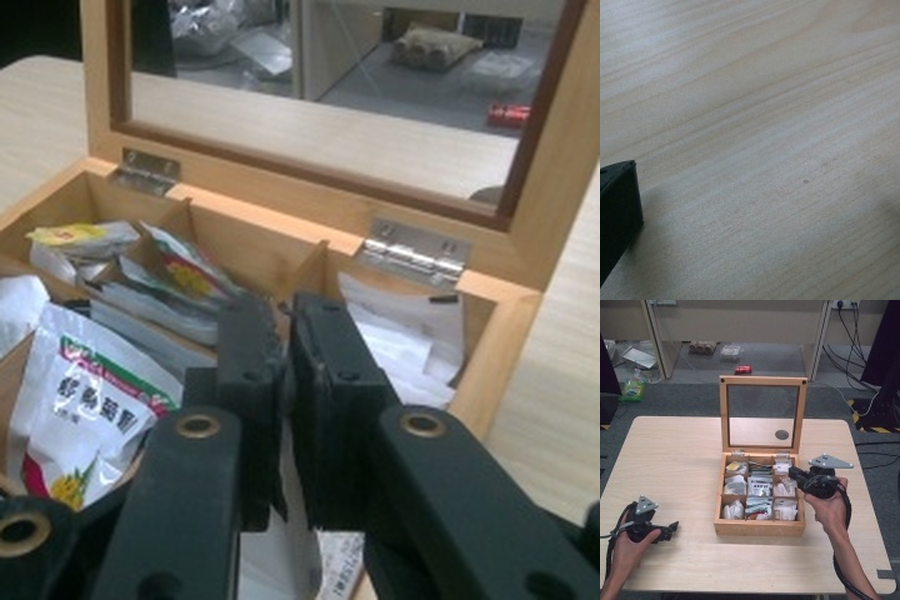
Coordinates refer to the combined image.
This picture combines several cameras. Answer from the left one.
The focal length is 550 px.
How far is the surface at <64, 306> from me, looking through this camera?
about 0.193 metres
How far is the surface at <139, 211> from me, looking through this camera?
about 0.263 metres
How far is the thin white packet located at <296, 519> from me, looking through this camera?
about 0.090 metres
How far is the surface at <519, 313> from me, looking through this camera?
about 0.191 metres
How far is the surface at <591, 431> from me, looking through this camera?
about 0.246 metres
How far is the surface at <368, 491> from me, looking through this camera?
about 0.079 metres
